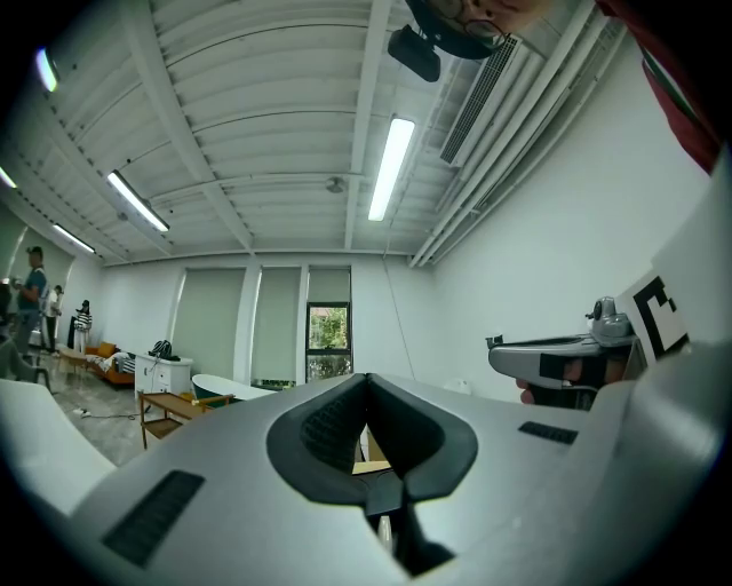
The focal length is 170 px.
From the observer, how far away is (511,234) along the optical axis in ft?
5.721

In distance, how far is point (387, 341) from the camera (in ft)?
9.621

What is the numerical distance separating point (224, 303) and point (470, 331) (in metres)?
4.469

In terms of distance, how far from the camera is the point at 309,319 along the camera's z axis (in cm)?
315.8

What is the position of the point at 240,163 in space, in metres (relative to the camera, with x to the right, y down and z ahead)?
(-1.431, -1.492, 1.486)

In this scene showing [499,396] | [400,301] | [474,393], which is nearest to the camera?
[499,396]

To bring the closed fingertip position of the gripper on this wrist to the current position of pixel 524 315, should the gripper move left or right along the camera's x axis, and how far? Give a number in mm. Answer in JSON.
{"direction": "right", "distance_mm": 1808}

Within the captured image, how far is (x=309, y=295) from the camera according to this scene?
3282mm

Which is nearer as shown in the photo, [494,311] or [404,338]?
[494,311]

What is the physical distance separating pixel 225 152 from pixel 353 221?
1.888 meters

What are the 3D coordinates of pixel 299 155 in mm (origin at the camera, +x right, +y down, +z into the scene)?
(-698, -1475, 1528)

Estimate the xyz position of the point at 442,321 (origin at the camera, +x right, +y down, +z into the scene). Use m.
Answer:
(1.535, 0.592, 3.186)

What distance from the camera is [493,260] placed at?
2061 millimetres

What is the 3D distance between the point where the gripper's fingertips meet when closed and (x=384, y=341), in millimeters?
2962

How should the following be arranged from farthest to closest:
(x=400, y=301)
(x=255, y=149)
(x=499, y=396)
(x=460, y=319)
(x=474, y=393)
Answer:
(x=400, y=301), (x=460, y=319), (x=474, y=393), (x=499, y=396), (x=255, y=149)

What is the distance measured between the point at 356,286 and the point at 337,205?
154.0 centimetres

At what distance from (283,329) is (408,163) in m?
3.149

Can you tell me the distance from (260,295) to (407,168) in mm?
3260

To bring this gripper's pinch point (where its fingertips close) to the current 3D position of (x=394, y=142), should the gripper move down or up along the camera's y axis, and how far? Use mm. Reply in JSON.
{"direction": "up", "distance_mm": 1467}

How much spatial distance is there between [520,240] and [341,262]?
9.289 ft

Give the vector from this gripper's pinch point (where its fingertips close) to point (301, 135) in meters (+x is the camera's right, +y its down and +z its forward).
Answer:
(-0.631, -1.613, 1.221)

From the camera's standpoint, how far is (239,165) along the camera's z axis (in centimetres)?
150.8

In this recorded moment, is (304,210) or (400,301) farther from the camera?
(400,301)

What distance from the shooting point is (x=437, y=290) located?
135.83 inches

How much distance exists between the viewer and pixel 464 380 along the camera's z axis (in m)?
2.335

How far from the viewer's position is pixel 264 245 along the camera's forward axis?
2.939 metres

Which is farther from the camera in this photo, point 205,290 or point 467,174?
point 205,290
